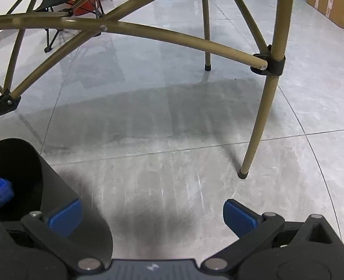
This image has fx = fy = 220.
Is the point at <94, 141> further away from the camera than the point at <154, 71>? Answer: No.
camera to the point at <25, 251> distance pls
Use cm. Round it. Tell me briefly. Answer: Maybe 5 cm.
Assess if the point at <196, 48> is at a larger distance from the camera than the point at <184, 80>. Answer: No.
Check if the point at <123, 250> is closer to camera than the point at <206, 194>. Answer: Yes.
